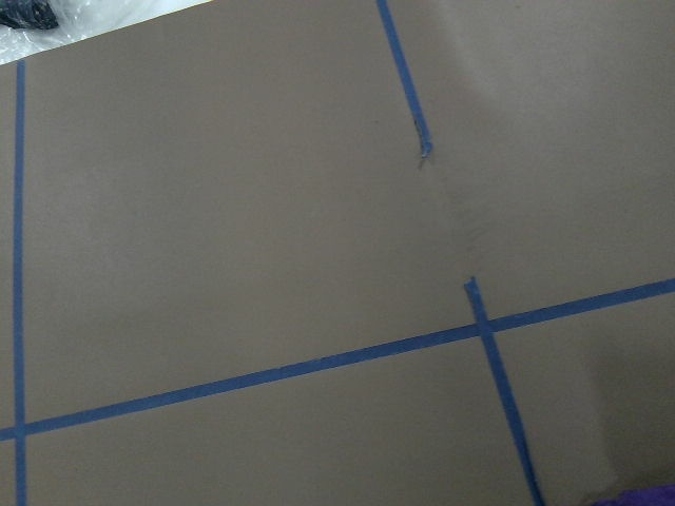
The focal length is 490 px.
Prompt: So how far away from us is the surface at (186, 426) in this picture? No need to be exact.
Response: 40 cm

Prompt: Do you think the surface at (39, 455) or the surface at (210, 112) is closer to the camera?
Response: The surface at (39, 455)

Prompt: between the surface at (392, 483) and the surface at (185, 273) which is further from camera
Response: The surface at (185, 273)

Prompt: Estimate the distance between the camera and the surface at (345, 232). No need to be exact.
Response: 42 cm

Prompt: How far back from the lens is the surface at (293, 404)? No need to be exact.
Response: 39 cm

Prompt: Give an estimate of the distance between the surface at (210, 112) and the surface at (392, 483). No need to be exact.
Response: 37 cm

